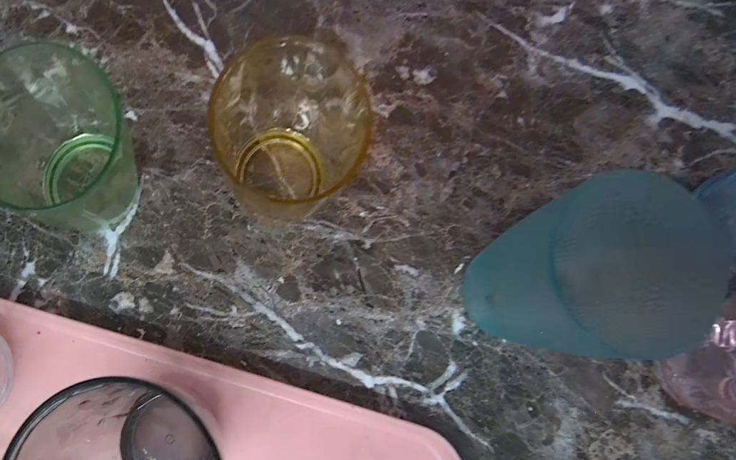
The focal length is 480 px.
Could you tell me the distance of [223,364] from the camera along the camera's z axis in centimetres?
29.6

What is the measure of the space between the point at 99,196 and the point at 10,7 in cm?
19.5

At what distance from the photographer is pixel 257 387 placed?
0.971 ft

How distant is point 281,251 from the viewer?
1.059 feet

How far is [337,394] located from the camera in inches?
12.28

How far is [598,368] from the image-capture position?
0.36 metres

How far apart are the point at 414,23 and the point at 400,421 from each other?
0.26 meters

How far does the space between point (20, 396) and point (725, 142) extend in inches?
20.18

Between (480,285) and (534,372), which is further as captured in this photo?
(534,372)

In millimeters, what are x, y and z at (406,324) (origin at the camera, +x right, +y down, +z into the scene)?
(23, 60, 334)

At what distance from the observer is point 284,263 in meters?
0.32

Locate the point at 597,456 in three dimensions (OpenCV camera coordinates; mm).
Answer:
(144, 140, 347)

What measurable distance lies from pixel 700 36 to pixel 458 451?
33.4cm

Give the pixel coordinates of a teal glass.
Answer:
(594,267)

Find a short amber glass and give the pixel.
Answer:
(290, 127)

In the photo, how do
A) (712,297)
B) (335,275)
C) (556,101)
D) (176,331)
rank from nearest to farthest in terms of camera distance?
(712,297), (176,331), (335,275), (556,101)

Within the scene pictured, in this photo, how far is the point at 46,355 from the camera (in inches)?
10.47

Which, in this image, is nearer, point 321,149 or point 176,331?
point 176,331

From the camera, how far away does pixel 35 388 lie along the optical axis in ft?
0.85
